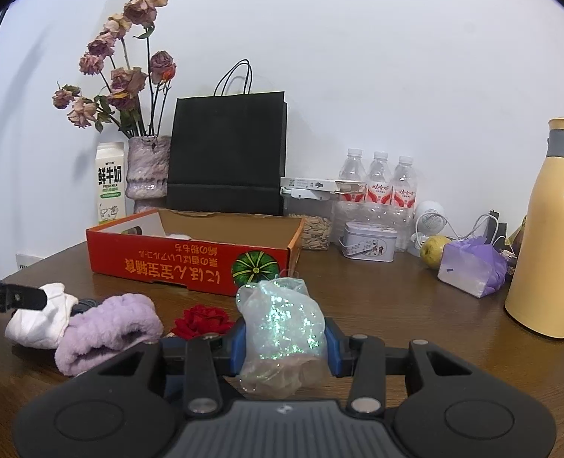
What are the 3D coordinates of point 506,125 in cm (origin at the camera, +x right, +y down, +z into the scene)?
(61.5, -30.9, 54.3)

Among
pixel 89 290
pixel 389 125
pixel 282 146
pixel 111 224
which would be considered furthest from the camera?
pixel 389 125

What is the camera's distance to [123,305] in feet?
0.654

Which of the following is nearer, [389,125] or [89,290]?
[89,290]

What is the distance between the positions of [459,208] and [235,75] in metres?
0.662

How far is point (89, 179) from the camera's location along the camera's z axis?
720 millimetres

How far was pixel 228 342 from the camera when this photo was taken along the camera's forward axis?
97mm

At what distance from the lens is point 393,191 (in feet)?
1.932

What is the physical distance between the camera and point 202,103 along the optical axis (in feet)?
1.781

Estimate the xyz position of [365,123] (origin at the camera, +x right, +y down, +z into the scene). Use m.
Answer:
(0.197, -0.255, 0.609)

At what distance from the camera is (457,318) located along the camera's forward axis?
300 millimetres

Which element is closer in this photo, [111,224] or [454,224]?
[111,224]

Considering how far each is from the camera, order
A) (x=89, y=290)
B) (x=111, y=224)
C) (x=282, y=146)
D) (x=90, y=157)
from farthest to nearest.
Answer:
(x=90, y=157)
(x=282, y=146)
(x=111, y=224)
(x=89, y=290)

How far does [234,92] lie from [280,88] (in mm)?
116

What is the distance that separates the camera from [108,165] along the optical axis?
538 mm

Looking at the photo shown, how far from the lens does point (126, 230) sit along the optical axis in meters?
0.459

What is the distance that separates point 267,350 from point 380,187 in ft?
1.792

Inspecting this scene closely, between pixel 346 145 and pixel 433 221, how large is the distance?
269 mm

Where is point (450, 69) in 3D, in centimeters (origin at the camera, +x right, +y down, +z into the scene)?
(43.3, -43.4, 54.1)

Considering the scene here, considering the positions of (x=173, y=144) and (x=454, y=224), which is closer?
(x=173, y=144)

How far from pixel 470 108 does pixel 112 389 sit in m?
0.820

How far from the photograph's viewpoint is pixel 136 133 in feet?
1.829

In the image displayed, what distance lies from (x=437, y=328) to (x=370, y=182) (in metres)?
0.382
